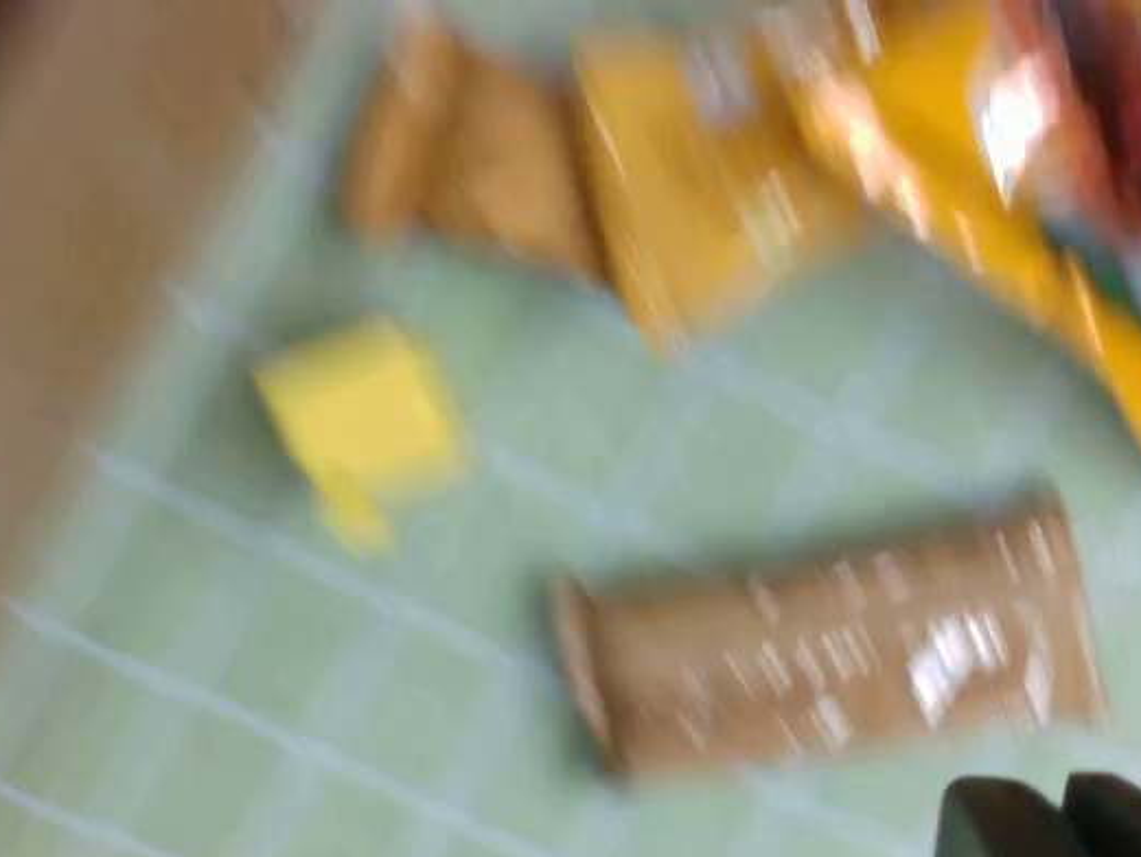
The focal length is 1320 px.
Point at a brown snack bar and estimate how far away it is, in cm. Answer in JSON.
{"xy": [951, 630], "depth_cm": 32.6}
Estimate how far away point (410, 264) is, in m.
0.331
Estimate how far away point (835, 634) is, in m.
0.326
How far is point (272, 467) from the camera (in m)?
0.337
